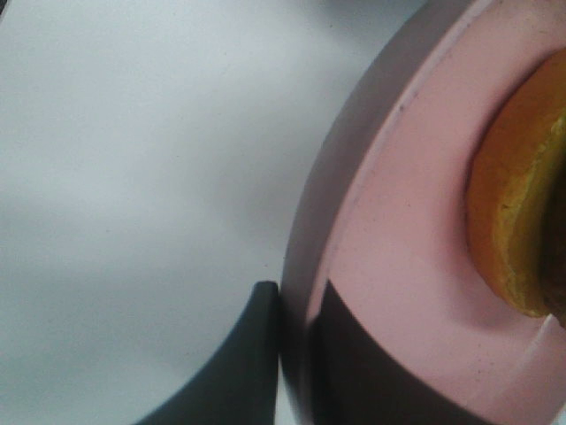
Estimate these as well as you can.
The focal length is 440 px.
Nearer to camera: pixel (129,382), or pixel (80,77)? pixel (80,77)
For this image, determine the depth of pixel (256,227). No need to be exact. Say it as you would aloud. twenty-five centimetres
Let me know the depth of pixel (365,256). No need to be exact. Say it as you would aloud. fourteen centimetres
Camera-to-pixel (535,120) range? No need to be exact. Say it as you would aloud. thirteen centimetres
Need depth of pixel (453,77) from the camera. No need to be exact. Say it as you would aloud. thirteen centimetres
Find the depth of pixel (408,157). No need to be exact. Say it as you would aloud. thirteen centimetres
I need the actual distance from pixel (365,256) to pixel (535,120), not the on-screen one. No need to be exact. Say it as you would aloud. six centimetres
